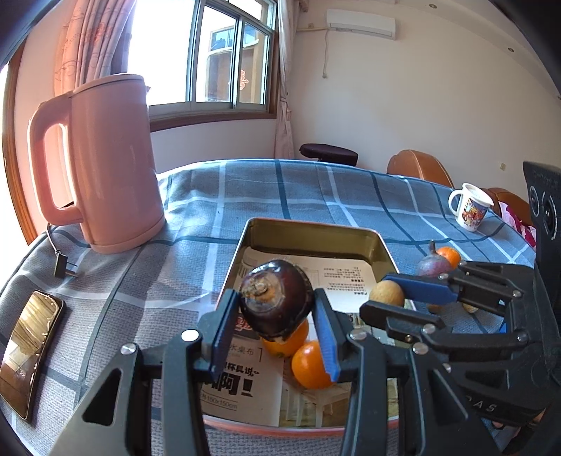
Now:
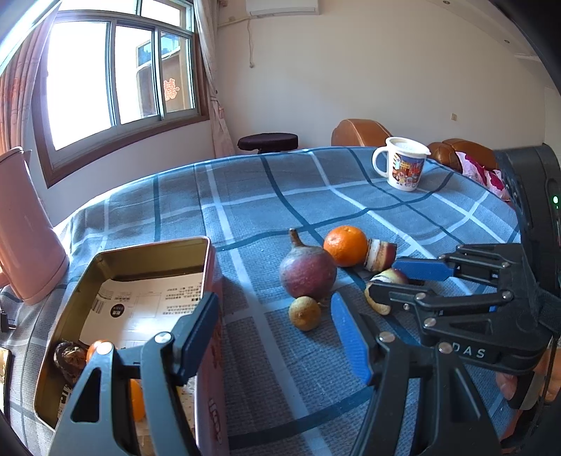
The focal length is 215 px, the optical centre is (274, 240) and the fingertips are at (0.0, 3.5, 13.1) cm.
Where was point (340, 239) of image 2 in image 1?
[449, 255]
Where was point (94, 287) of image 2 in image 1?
[242, 252]
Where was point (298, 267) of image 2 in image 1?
[439, 267]
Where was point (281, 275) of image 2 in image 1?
[423, 272]
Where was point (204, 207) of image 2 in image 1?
[329, 204]
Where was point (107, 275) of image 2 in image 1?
[251, 242]
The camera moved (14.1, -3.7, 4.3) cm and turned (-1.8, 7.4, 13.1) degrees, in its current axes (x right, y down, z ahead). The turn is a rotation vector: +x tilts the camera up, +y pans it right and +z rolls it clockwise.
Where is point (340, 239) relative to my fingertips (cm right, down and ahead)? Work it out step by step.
In image 1: (449, 255)
Lens distortion: too large to triangulate
Estimated depth ≈ 20.8 cm
Right of the camera ≈ 6.7 cm
Down from the camera ≈ -0.1 cm
From the fingertips = (right, down, depth) - fingertips = (6.7, -0.1, 20.8) - (0.0, 3.5, 13.1) = (6.7, -3.6, 7.7) cm
Would the fingertips close on that exact spot? no
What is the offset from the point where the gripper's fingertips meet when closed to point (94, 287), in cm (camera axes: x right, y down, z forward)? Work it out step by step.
In image 1: (242, 252)
Lens distortion: too large to triangulate
Estimated depth ≈ 17.0 cm
Right of the camera ≈ -19.8 cm
Down from the camera ≈ 5.3 cm
From the fingertips = (right, down, depth) - fingertips = (-19.8, 5.3, 17.0) - (0.0, 3.5, 13.1) = (-19.8, 1.8, 3.9) cm
Would the fingertips close on that exact spot? no
